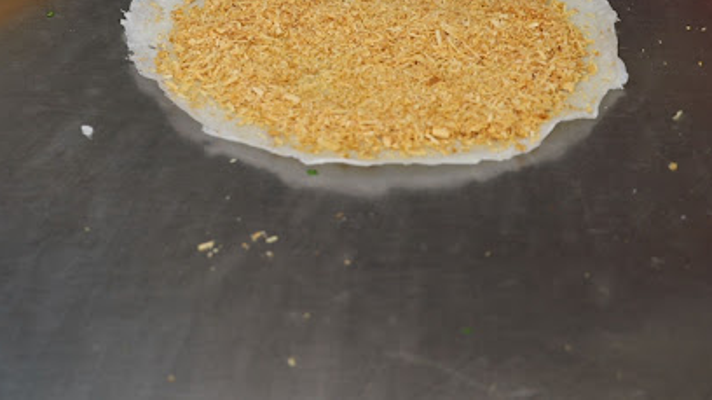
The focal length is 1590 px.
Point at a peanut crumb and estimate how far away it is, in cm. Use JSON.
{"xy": [376, 48], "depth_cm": 96.2}
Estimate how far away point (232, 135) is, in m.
0.913
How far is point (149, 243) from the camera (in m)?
0.855
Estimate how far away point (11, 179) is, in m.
0.893
